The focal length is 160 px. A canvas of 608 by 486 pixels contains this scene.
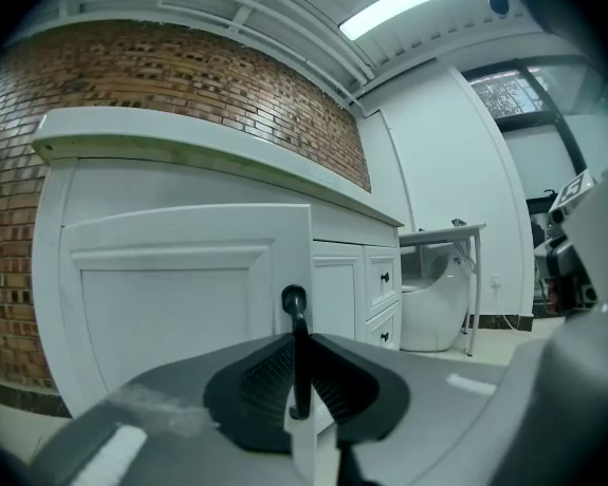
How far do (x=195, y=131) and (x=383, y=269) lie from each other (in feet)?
1.962

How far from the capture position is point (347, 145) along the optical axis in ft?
4.849

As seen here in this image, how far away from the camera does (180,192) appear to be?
0.531ft

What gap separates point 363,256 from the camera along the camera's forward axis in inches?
16.91

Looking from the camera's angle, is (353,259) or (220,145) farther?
(353,259)

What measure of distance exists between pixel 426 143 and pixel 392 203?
702 millimetres

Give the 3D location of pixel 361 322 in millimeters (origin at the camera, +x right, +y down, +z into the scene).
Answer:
(159, 218, 398)

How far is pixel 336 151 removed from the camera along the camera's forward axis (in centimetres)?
131.2

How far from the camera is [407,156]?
1.372 meters

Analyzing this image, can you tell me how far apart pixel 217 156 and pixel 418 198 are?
1686mm

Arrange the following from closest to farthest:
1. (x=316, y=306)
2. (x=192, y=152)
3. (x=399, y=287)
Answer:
(x=192, y=152) → (x=316, y=306) → (x=399, y=287)

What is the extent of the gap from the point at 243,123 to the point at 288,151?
2.554 feet

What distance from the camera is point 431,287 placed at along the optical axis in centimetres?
79.4

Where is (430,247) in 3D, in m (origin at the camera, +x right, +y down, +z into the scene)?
(1.114, 0.031, 1.209)

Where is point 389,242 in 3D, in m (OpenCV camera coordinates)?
(0.335, -0.004, 0.588)

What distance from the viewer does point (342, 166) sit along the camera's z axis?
132.9cm

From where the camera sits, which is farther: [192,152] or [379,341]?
[379,341]

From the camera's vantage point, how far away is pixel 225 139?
0.567ft

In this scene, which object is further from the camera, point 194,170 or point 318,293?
point 318,293

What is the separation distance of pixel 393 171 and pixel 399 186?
0.576ft

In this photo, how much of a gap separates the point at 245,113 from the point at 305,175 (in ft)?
2.872

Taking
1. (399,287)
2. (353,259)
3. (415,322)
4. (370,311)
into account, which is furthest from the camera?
(415,322)

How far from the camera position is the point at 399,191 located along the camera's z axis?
1.466m
